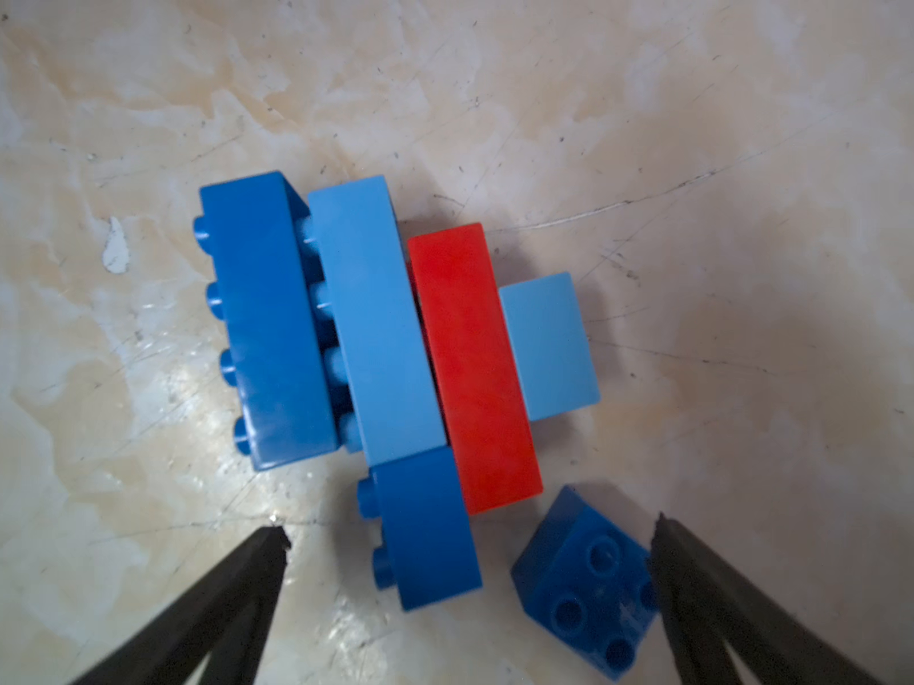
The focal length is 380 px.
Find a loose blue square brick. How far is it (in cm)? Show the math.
Pixel: (589, 584)
Endpoints: (553, 633), (628, 537)
Size in pixels = √((628 - 553)² + (633 - 537)²) = 122 px
True size ≈ 3.0 cm
Depth = focal length · true size / size in pixels = 380 · 3.0 / 122 = 9.3 cm
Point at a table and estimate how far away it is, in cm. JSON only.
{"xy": [89, 414], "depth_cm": 11.4}
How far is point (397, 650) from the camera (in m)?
0.116
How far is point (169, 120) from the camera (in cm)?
12.3
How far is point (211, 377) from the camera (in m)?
0.118
